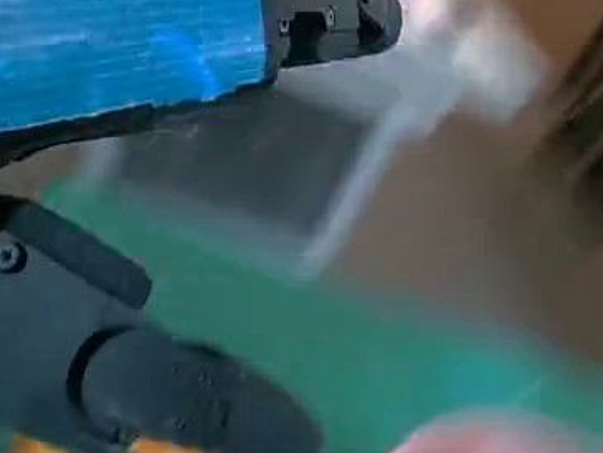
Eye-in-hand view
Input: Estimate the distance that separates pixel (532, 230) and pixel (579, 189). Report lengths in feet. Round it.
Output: 2
